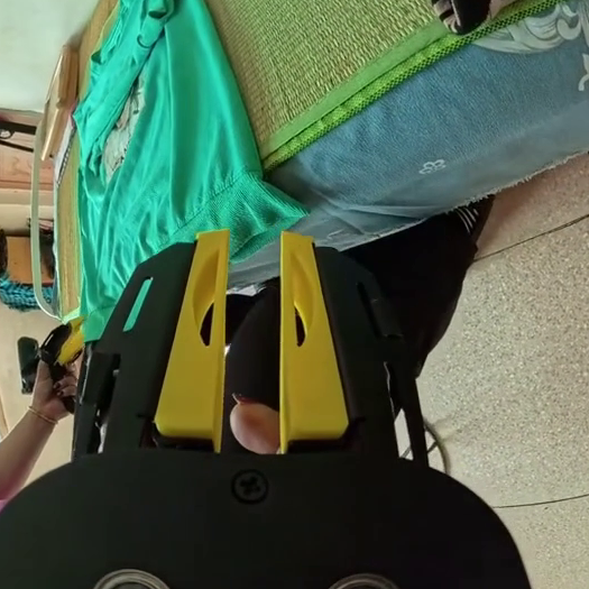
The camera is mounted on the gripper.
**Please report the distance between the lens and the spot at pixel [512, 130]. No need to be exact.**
The spot at pixel [512, 130] lies at roughly 7in from the camera.

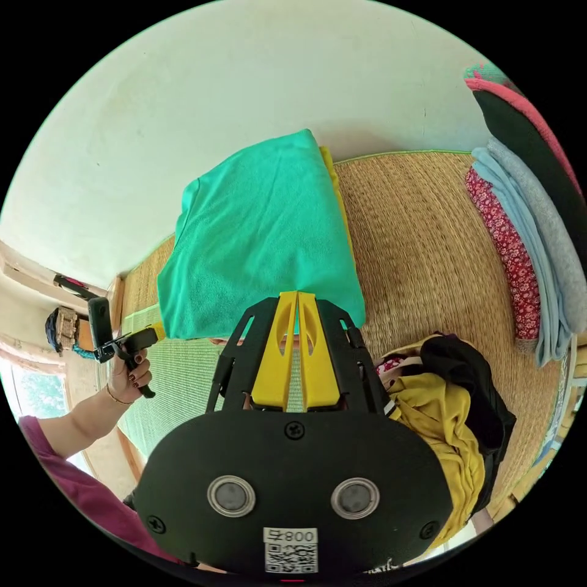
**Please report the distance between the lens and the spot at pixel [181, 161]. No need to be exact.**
The spot at pixel [181, 161] lies at roughly 10in from the camera.

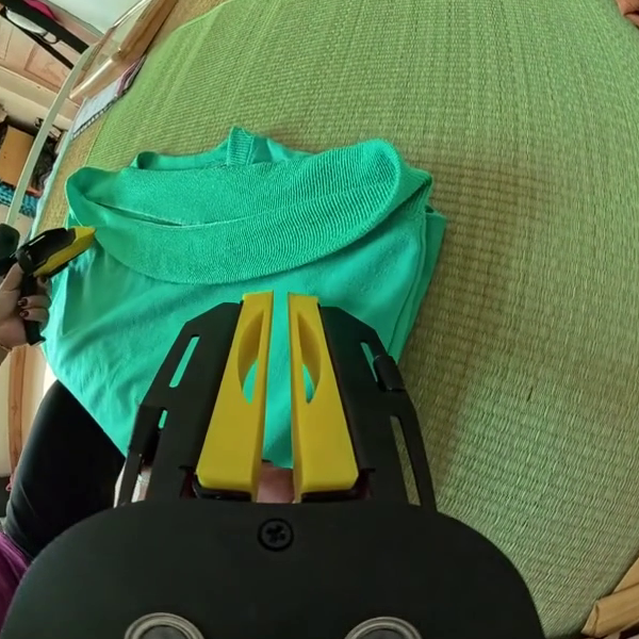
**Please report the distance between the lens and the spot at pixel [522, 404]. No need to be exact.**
The spot at pixel [522, 404] lies at roughly 7in from the camera.

